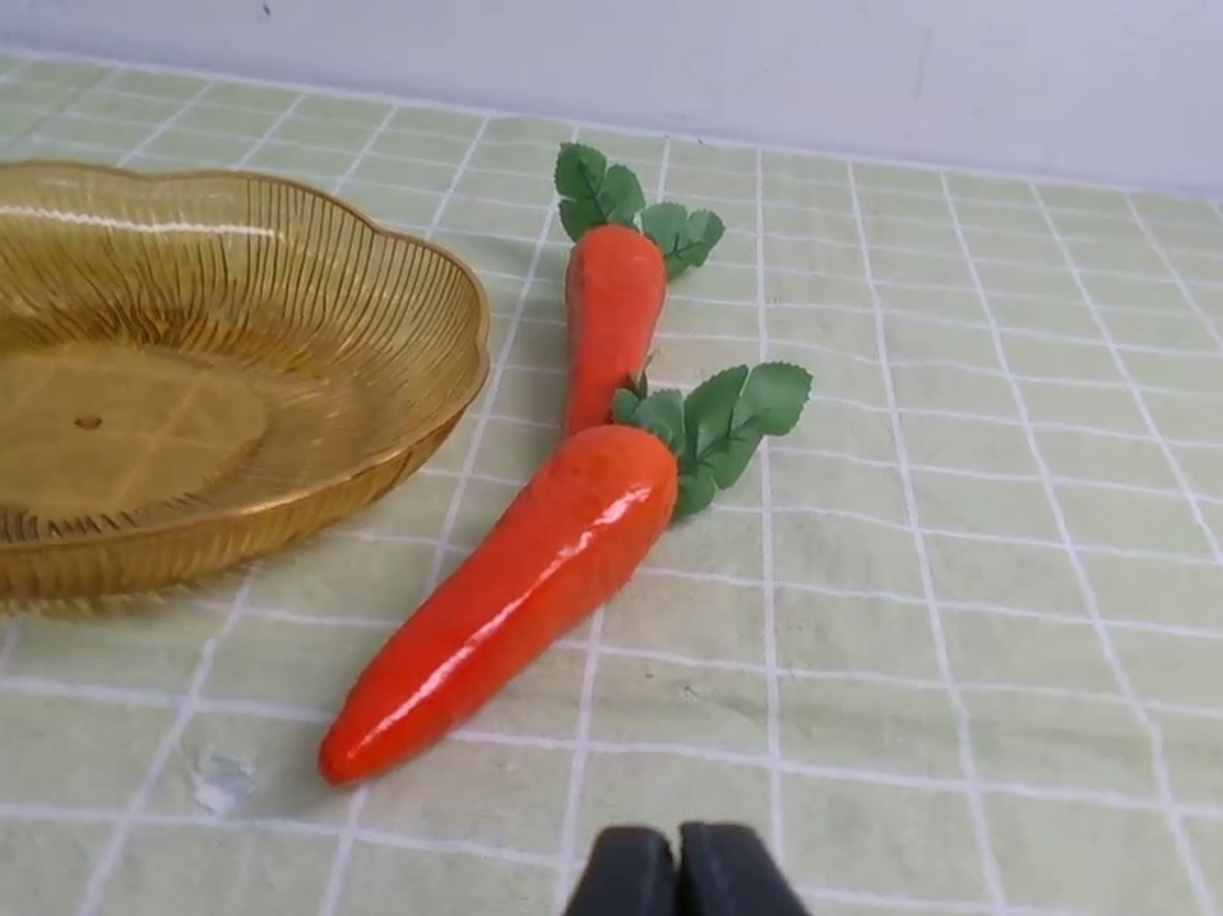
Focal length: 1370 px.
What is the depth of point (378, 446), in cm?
42.7
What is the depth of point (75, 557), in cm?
33.9
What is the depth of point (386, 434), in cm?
43.5
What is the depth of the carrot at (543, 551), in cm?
37.4
